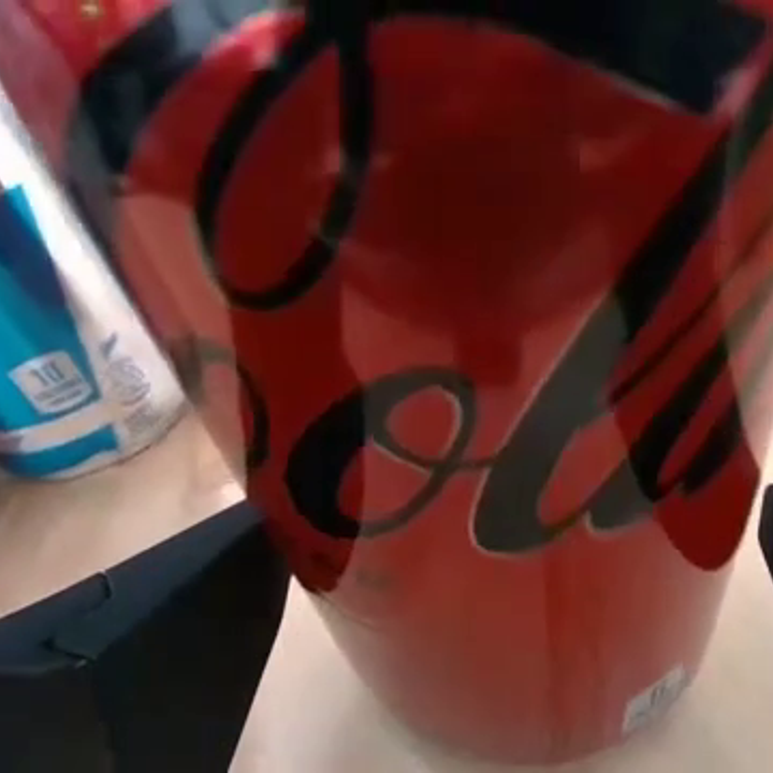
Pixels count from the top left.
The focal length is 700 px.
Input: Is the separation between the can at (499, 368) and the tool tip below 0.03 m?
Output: No.
